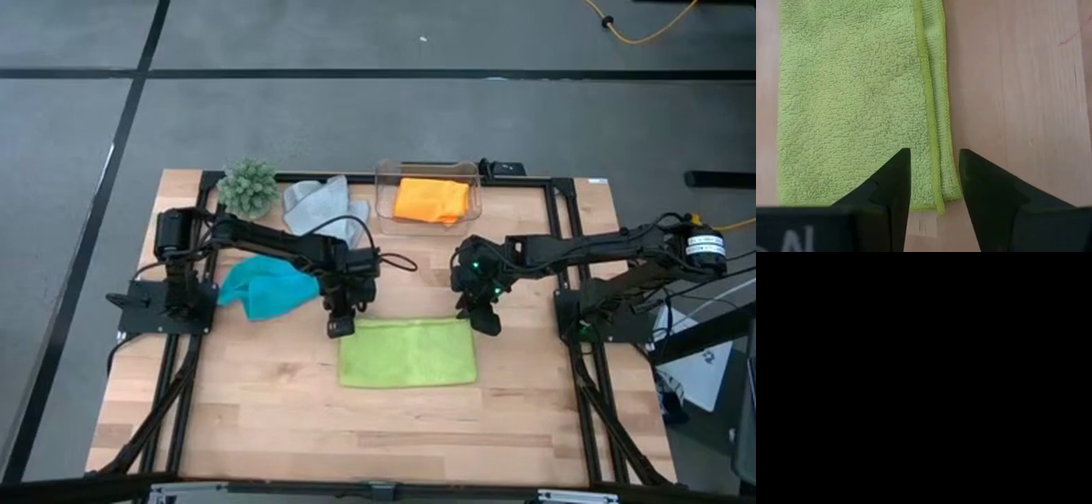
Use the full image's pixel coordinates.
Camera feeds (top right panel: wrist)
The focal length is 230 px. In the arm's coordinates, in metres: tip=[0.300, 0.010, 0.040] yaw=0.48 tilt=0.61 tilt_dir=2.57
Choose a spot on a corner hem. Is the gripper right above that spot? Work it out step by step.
Corner hem: at (938, 199)
Spot straight below the gripper: (952, 164)
Error right in the picture ≈ -0.010 m
Error up in the picture ≈ -0.023 m
Picture right, in the arm's axes = (cos(yaw), sin(yaw)) = (cos(0.48), sin(0.48)) = (0.887, 0.462)
Picture up, in the arm's axes = (-sin(yaw), cos(yaw)) = (-0.462, 0.887)
Move = error right × picture right + error up × picture up = -0.010 × (0.887, 0.462) + (-0.023) × (-0.462, 0.887) = (0.002, -0.025) m
Target = tip + move = (0.300, 0.010) + (0.002, -0.025) = (0.302, -0.015) m
Distance to move = √(0.002² + (-0.025)²) = 0.025 m
Lined up (within 0.02 m)? 0.025 ≥ 0.02, so no
